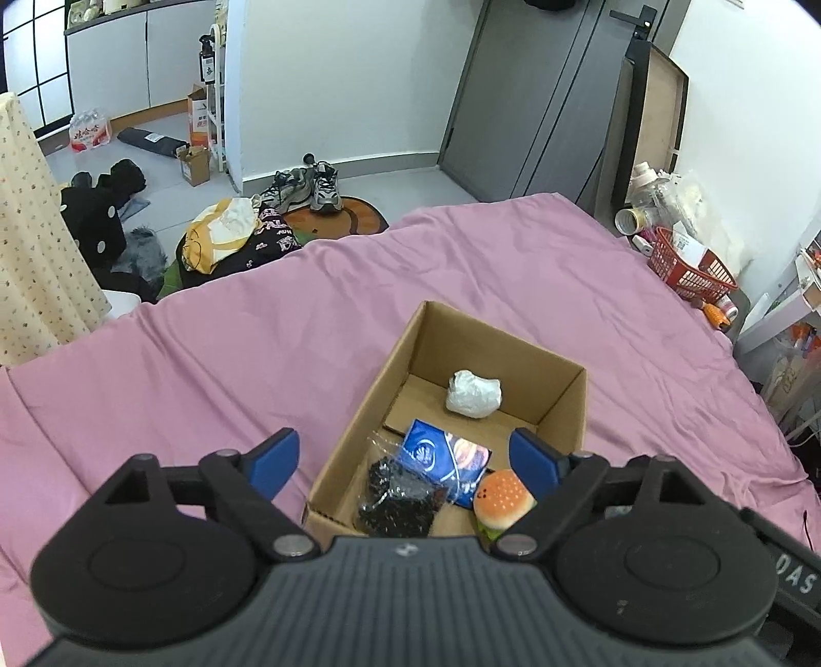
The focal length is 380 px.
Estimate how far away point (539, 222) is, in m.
0.57
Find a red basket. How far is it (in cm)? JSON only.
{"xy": [689, 268], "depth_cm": 51.8}
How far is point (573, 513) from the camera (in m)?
0.07
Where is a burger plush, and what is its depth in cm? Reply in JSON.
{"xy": [503, 501], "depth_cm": 25.1}
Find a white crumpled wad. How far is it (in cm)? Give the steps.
Position in the image: (473, 395)
Opposite edges: (447, 387), (501, 404)
Size in the image = sqrt((501 - 447)^2 + (404 - 387)^2) = 57 px
Actual size: about 4.8 cm
Depth = focal length * actual size / size in the image = 380 * 4.8 / 57 = 32.0 cm
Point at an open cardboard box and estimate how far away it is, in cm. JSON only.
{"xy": [560, 406], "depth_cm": 30.1}
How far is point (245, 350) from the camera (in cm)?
33.7
